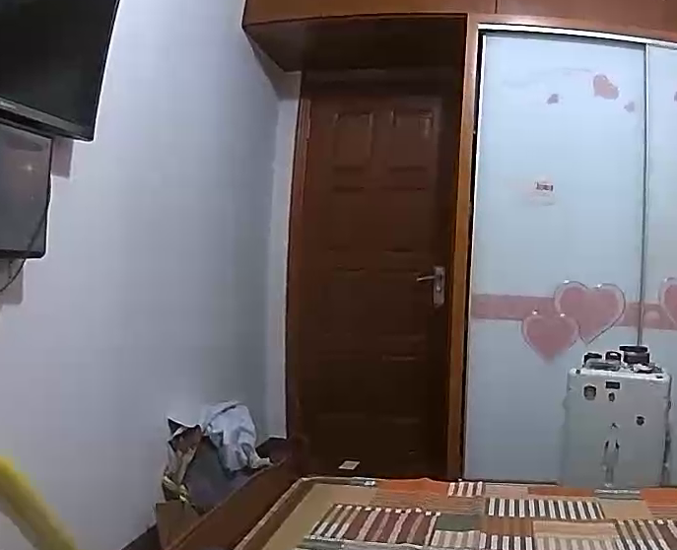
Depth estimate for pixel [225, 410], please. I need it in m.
2.214 m
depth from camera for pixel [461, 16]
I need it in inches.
94.7 in
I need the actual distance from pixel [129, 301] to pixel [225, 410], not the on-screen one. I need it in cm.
58.2 cm
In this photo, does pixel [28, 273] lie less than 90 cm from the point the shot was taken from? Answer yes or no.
no
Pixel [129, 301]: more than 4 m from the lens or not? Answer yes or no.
no
